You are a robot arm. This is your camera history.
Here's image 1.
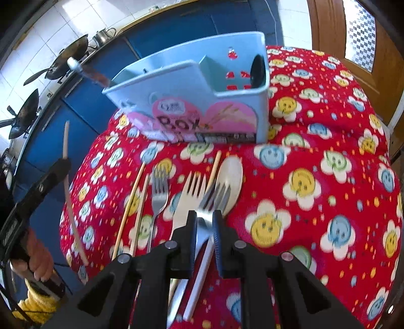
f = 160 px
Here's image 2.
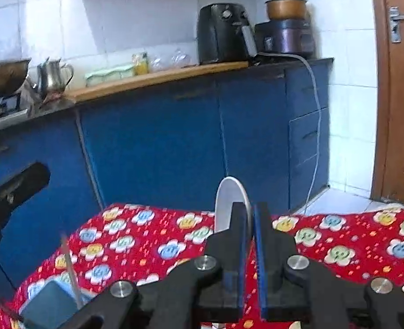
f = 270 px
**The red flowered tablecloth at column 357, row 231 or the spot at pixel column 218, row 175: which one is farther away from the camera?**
the spot at pixel column 218, row 175

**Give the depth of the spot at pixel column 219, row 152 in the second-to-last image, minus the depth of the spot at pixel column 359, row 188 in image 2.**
-121.3 centimetres

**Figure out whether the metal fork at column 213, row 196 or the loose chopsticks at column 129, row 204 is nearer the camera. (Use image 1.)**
the metal fork

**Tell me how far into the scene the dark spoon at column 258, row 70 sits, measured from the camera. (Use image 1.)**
12.1 centimetres

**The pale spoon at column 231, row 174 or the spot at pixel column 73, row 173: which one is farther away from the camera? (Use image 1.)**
the spot at pixel column 73, row 173

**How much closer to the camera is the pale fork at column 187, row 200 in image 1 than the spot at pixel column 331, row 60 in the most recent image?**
108.3 centimetres

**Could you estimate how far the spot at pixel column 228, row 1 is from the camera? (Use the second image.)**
139.1 centimetres

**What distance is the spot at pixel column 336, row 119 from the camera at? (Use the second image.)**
136.2 centimetres

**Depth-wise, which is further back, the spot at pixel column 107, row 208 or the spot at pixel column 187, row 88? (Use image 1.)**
the spot at pixel column 107, row 208

